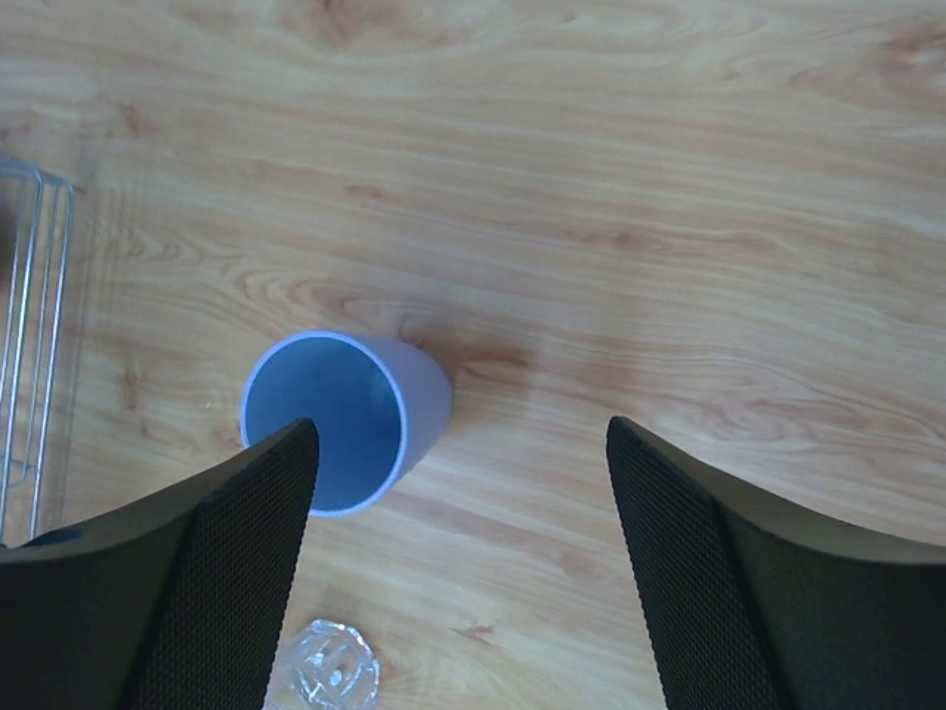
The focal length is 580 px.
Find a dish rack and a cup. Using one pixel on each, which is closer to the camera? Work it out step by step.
Dish rack: pixel (37, 200), depth ≈ 40.1 cm
Cup: pixel (376, 395), depth ≈ 34.1 cm
Depths: 34.1 < 40.1
Closer: cup
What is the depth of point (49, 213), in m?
0.404
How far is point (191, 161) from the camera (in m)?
0.371
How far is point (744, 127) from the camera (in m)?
0.286
